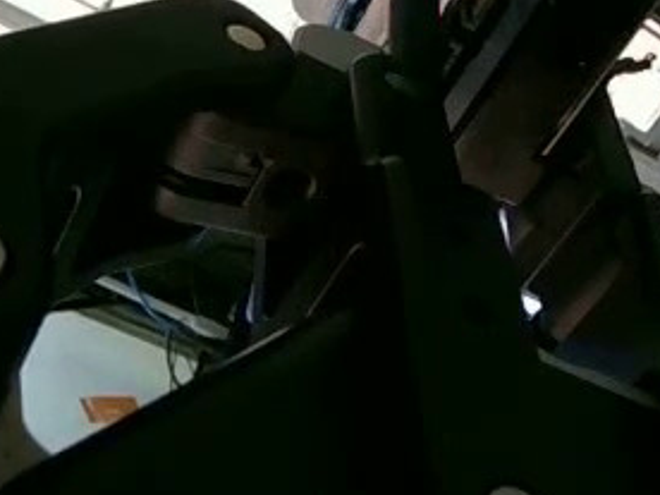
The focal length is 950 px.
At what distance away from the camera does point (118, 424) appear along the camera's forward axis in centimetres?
7.1

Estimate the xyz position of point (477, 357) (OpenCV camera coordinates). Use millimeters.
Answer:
(12, 9, 79)

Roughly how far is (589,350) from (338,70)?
1.89 inches

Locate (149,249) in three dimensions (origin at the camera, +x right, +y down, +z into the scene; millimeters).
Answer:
(-20, 0, 108)

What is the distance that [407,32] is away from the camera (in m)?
0.130

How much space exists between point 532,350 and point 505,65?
5.9 centimetres

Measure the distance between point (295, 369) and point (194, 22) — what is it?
1.85 inches

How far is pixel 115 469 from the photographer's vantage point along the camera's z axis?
0.221ft

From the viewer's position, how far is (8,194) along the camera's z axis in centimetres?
7.9

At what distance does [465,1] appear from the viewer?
0.444 feet

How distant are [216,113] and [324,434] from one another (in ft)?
0.136

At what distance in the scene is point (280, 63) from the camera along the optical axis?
4.30 inches

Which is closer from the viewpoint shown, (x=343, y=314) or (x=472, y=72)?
(x=343, y=314)

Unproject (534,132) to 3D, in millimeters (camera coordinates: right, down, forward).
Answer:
(29, -17, 134)

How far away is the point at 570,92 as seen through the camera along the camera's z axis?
13.1 cm

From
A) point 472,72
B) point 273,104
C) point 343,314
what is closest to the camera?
point 343,314

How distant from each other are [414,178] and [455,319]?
21 millimetres

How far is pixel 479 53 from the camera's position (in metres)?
0.131

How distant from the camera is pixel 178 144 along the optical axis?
0.345 feet

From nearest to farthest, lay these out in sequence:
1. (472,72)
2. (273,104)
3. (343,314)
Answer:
(343,314) < (273,104) < (472,72)

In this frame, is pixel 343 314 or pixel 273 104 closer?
pixel 343 314
